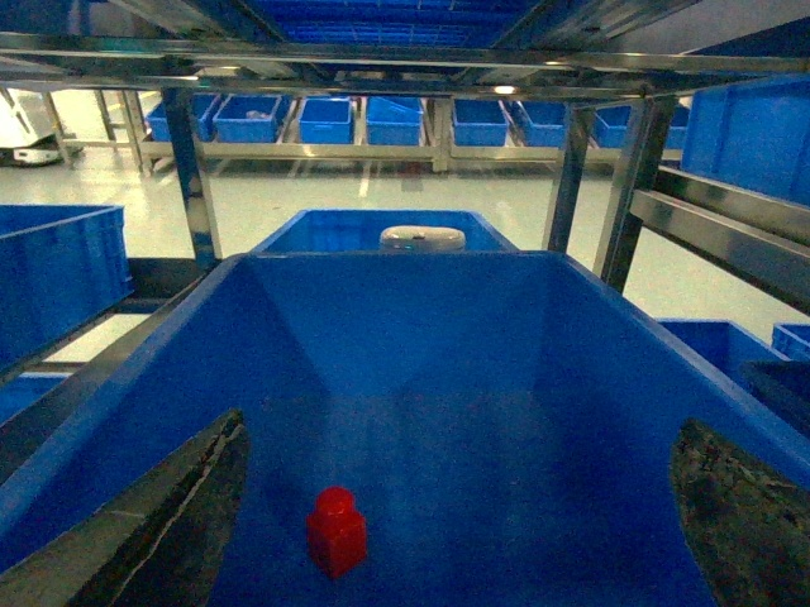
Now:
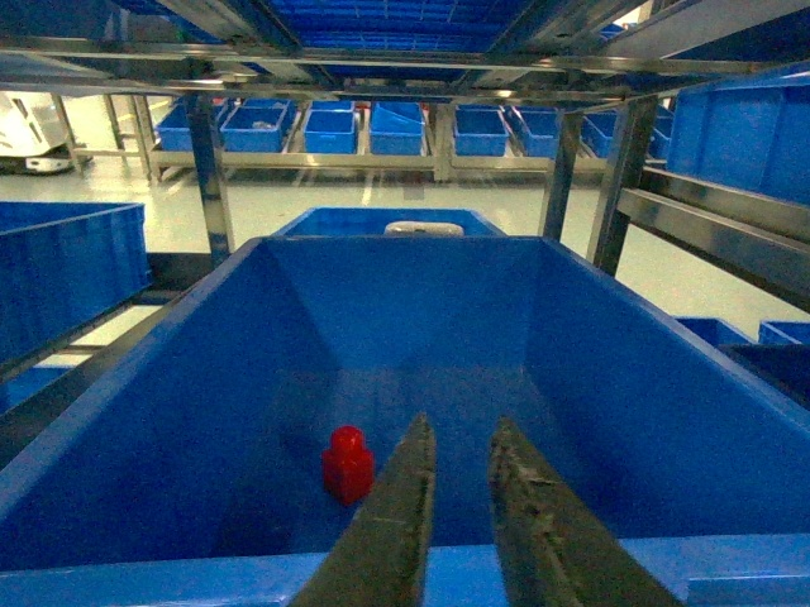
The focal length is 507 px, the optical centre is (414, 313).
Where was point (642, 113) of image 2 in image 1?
[658, 110]
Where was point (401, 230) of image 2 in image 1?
[398, 238]
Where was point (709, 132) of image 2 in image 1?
[730, 128]
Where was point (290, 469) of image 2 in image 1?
[272, 527]
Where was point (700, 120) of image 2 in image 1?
[720, 115]
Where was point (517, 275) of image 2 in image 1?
[526, 293]
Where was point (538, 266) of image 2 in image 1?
[549, 286]
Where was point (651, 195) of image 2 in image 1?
[666, 198]
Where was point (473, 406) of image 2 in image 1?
[479, 442]
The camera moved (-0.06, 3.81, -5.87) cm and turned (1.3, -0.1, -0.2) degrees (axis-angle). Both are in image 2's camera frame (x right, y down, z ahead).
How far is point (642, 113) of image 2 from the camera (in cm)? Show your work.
In image 1: (658, 110)
Lens distortion: small
With the camera's turn undone = (658, 110) rotated by (-1.3, 0.1, 0.2) degrees = (658, 124)
Disparity in x = 658 - 642 = 16 px
Pixels from centre = 658 - 414 = 244 px
Depth = (focal length × move right - pixels from centre × move ahead) / disparity = (507 × (-0.06) - 244 × (-5.87)) / 16 = (-30.42 - (-1432.28)) / 16 = 1401.86 / 16 = 87.6 cm
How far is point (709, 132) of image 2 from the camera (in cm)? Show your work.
In image 1: (730, 128)
Lens distortion: small
With the camera's turn undone = (730, 128) rotated by (-1.3, 0.1, 0.2) degrees = (729, 142)
Disparity in x = 729 - 709 = 20 px
Pixels from centre = 729 - 414 = 315 px
Depth = (focal length × move right - pixels from centre × move ahead) / disparity = (507 × (-0.06) - 315 × (-5.87)) / 20 = (-30.42 - (-1849.05)) / 20 = 1818.63 / 20 = 90.9 cm
